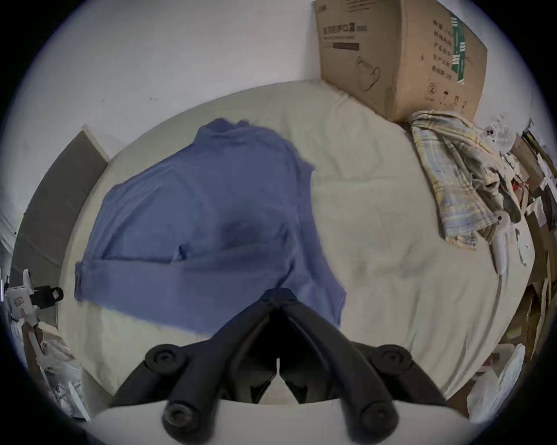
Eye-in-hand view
Depth reading at the spot at [292, 255]?
[1] 34 cm
[2] 115 cm
[3] 63 cm
[4] 19 cm

4

What's the depth of the spot at [155, 223] in this frame?
[1] 42 cm
[2] 71 cm
[3] 25 cm
[4] 118 cm

3

Between the spot at [350, 169] and the spot at [354, 233], what's closest to the camera?
[1] the spot at [350, 169]
[2] the spot at [354, 233]

2

